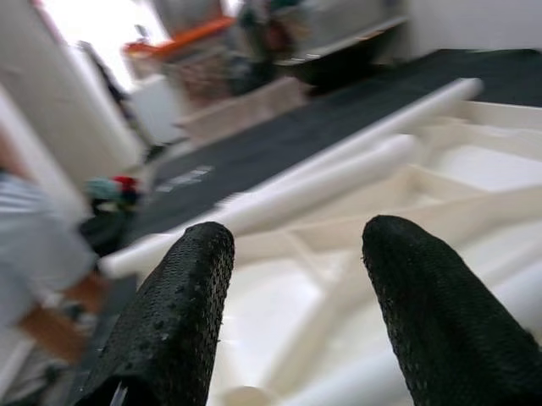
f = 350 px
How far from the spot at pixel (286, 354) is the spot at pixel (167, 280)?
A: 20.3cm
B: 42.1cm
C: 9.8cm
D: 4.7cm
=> A
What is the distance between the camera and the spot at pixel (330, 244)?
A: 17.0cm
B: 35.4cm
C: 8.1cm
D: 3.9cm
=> B
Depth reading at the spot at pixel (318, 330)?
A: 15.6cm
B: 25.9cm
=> B
